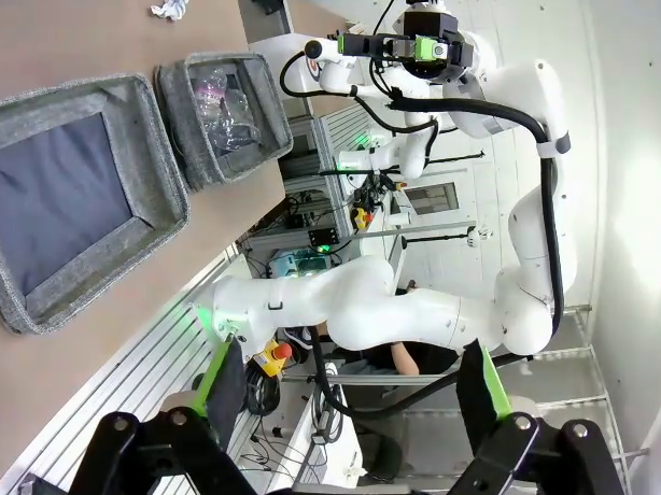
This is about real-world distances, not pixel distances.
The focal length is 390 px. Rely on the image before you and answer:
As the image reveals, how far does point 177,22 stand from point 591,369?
3.497m

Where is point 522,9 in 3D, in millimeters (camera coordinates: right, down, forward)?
(1252, -1568, 2008)

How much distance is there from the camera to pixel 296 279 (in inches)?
33.37

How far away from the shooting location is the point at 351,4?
226.2 centimetres

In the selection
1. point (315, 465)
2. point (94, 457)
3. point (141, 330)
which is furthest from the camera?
point (315, 465)

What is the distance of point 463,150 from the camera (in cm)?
261.1

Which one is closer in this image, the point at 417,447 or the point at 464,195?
the point at 417,447

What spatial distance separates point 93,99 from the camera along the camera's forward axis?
1.368 ft

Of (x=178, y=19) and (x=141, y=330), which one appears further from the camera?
(x=141, y=330)

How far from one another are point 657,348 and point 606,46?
1.993m

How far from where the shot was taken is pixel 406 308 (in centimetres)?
72.8

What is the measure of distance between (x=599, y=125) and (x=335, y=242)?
2073 millimetres

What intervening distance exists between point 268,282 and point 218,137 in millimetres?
340

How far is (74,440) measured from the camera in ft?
1.576

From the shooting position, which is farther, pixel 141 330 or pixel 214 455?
pixel 141 330

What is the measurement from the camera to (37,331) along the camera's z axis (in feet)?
0.918

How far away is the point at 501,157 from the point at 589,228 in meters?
0.957

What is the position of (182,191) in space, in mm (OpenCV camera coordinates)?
(-199, -77, 500)

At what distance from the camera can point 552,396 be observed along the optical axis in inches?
102.97

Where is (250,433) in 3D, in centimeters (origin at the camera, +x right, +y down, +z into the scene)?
(-21.0, 48.4, 93.1)

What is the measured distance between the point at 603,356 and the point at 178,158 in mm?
3362

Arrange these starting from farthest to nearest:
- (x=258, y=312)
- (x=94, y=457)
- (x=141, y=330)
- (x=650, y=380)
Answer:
(x=650, y=380) > (x=258, y=312) > (x=141, y=330) > (x=94, y=457)

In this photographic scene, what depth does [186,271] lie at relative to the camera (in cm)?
60.7
